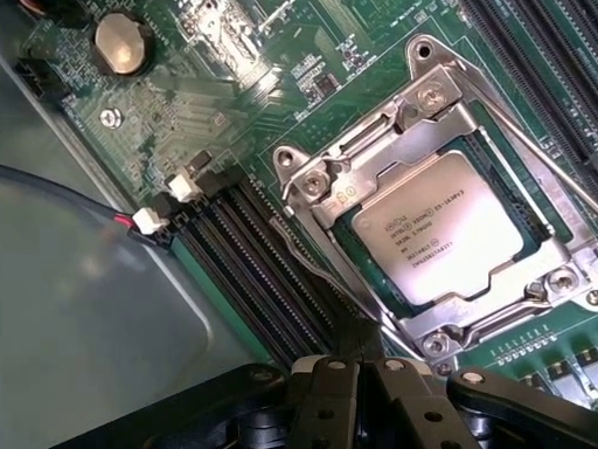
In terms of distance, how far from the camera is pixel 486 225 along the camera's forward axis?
0.140 meters

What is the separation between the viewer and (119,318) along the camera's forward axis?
0.155m

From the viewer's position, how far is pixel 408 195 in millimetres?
144

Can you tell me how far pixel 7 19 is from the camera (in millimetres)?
181

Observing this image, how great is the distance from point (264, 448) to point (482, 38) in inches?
4.83

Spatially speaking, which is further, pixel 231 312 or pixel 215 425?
pixel 231 312

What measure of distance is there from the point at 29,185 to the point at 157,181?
43mm

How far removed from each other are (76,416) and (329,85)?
0.122 metres

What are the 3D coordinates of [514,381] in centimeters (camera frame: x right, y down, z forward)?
(4.7, 3.4, 9.9)

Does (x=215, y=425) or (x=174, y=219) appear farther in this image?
(x=174, y=219)

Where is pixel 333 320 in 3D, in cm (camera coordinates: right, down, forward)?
(1.3, 3.6, 17.3)

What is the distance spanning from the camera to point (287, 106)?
15.5cm

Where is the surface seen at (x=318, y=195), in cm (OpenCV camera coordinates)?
(0.7, -1.0, 15.4)

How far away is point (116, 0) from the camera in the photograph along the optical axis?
0.529ft

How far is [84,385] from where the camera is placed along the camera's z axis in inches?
5.28

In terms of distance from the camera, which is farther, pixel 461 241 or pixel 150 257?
pixel 150 257

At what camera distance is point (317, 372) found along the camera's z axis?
107 mm

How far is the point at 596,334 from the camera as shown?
14.7cm

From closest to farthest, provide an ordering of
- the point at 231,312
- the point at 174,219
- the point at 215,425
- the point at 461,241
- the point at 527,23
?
the point at 215,425 → the point at 527,23 → the point at 461,241 → the point at 174,219 → the point at 231,312

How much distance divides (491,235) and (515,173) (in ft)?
0.066

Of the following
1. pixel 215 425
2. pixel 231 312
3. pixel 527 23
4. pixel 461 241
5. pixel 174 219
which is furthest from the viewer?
pixel 231 312

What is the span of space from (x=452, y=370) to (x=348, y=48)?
0.118 m

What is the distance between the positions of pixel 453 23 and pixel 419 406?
106 millimetres
